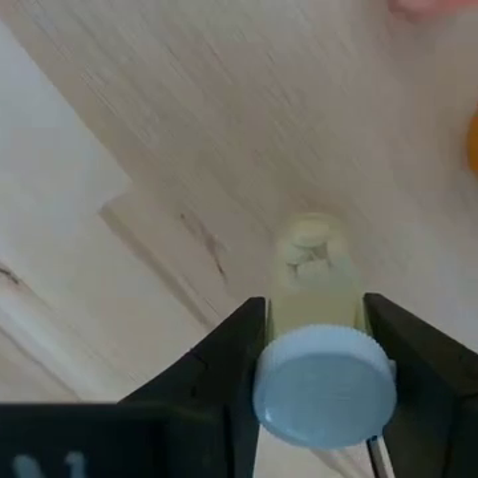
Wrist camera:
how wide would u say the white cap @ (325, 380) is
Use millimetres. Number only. 24
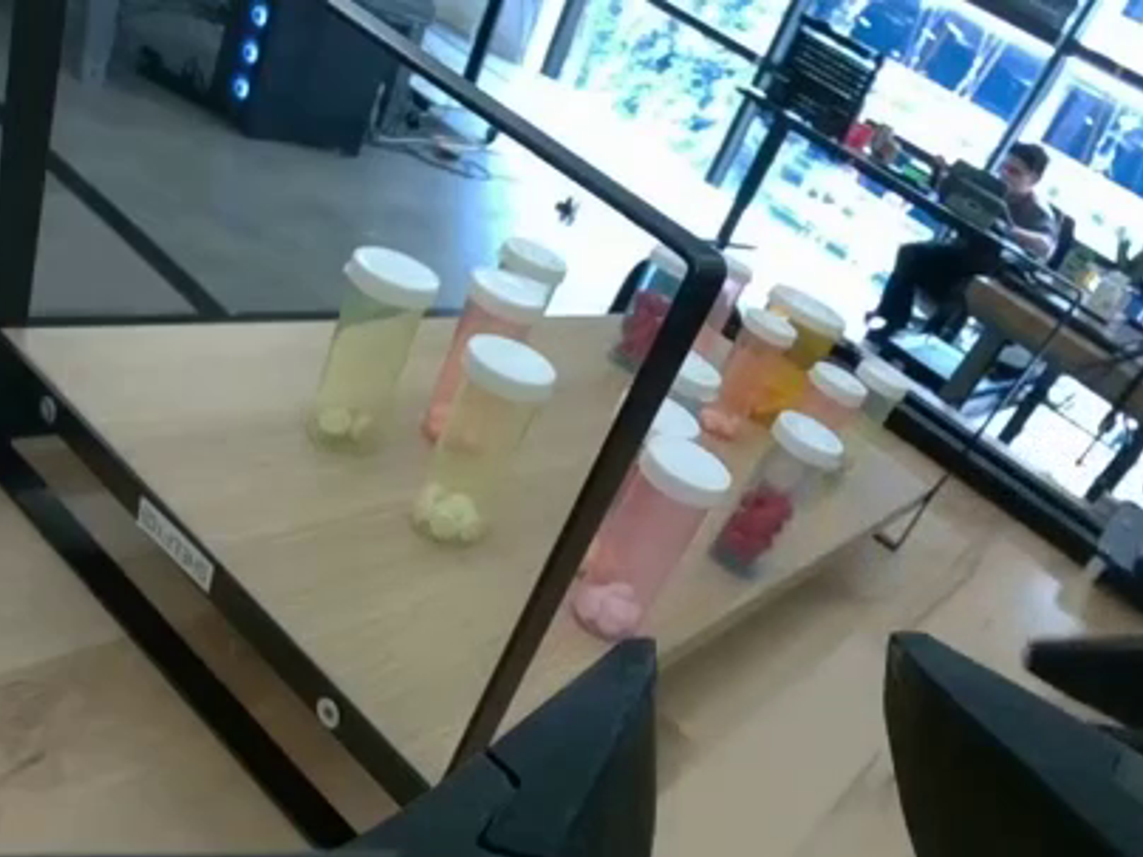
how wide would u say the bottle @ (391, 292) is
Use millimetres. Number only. 23
